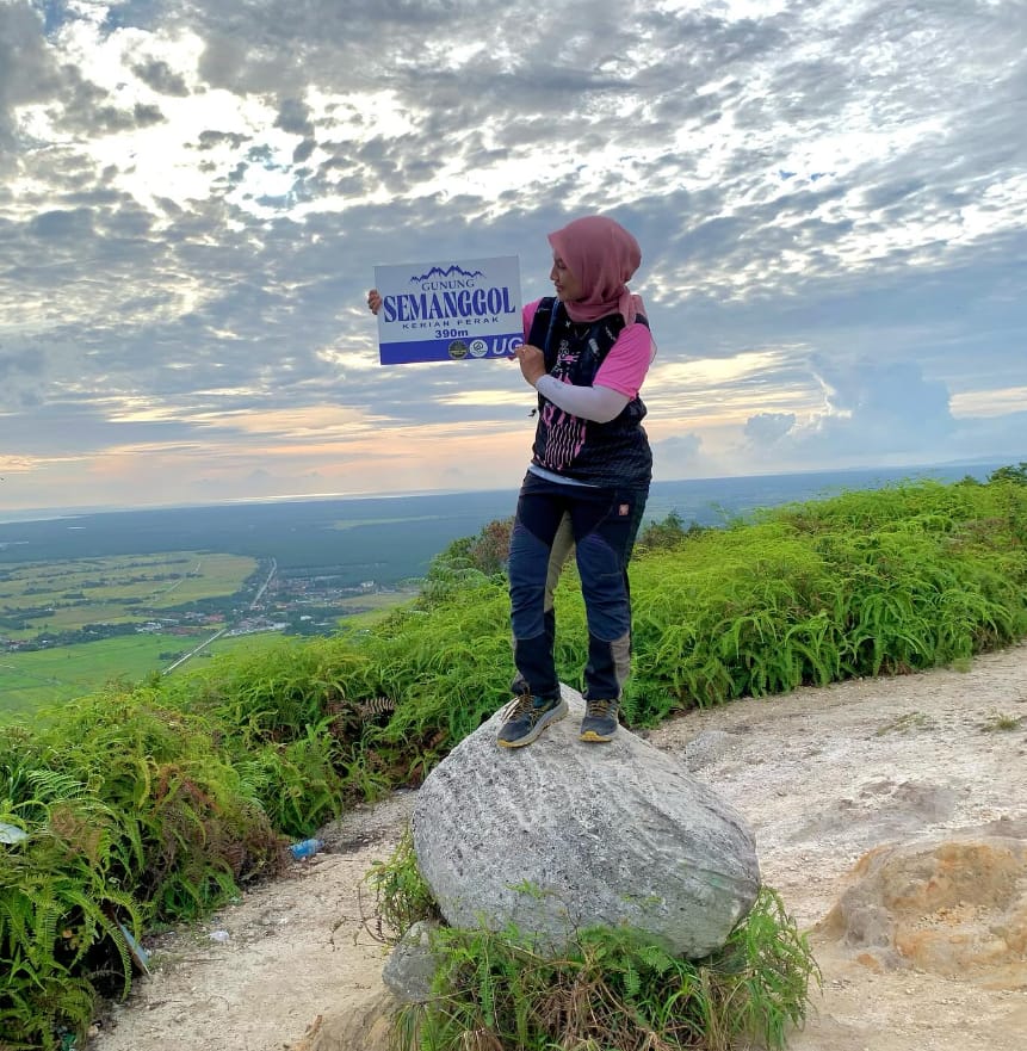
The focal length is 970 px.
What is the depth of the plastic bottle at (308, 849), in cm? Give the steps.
Edges: (290, 855), (323, 843)
Actual size ≈ 21.8 cm
Size in the image = √((323 − 290)² + (855 − 843)²) = 35 px
Distance from the camera = focal length × actual size ÷ size in the image = 970 × 21.8 ÷ 35 = 604.2 cm
